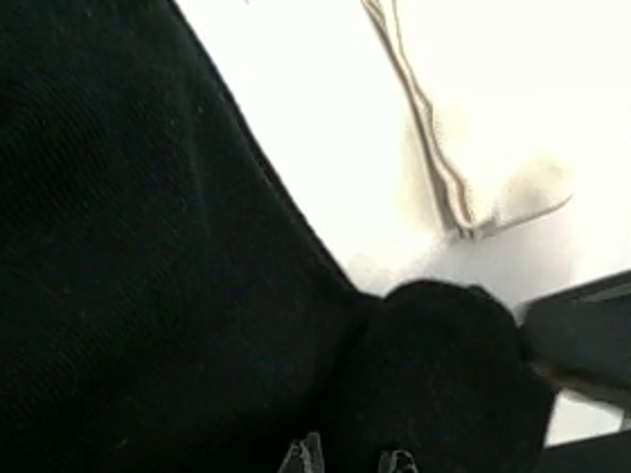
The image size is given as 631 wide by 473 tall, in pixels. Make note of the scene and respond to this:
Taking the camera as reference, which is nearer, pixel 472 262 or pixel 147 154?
pixel 147 154

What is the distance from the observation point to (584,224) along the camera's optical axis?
308mm

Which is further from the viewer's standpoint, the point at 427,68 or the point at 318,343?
the point at 427,68

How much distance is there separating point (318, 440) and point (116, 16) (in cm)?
7.0

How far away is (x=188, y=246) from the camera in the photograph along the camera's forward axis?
0.437 feet

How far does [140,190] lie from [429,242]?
0.337 ft

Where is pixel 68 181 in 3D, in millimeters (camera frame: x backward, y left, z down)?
(-117, 31, -7)

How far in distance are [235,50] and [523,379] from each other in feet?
0.27

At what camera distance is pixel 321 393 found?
6.07 inches

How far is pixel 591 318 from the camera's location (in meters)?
0.15

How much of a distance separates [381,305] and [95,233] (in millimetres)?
61

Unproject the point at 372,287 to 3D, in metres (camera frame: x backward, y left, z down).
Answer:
(-0.193, -0.013, 0.011)

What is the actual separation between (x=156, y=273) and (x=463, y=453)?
0.212ft

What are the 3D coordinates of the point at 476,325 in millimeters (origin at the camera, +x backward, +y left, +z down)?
(-160, -30, 16)

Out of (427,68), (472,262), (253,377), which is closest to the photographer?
(253,377)

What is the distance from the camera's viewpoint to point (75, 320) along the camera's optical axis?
116mm

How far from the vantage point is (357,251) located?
0.19m

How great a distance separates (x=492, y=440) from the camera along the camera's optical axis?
0.520ft

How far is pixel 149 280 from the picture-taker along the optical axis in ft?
0.41

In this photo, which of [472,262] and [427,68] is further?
[472,262]

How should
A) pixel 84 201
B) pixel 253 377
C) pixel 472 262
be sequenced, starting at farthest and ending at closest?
pixel 472 262
pixel 253 377
pixel 84 201

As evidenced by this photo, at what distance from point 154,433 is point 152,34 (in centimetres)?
5.7

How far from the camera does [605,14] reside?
34.5 cm
